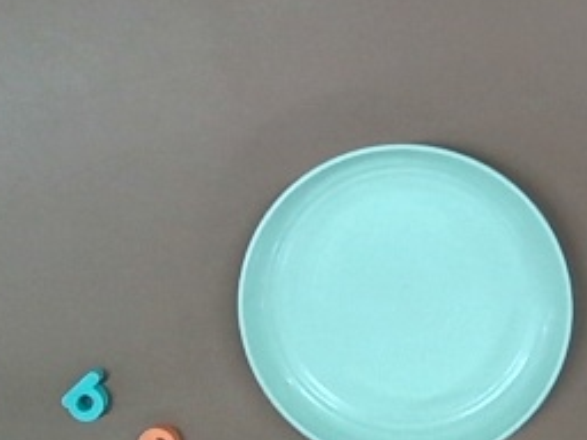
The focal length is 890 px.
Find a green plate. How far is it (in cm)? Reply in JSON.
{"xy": [402, 289], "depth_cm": 54.5}
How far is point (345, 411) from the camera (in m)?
0.552
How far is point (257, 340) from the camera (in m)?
0.538
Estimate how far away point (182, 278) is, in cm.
55.6
